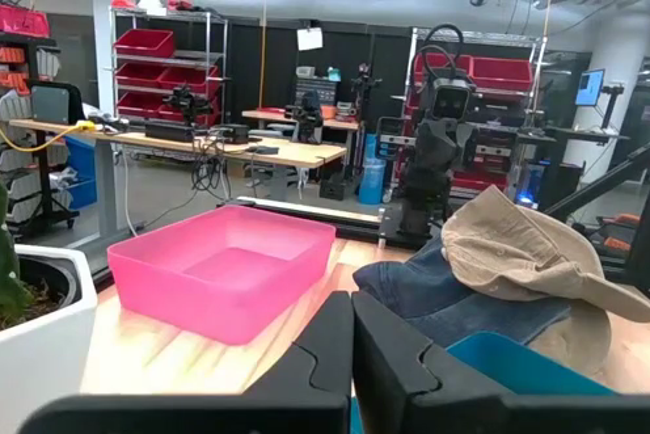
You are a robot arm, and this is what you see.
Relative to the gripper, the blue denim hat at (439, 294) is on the right.
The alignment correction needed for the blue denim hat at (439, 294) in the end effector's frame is 12.5cm right and 15.5cm down.
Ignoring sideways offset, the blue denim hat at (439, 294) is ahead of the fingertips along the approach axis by 31.3cm.
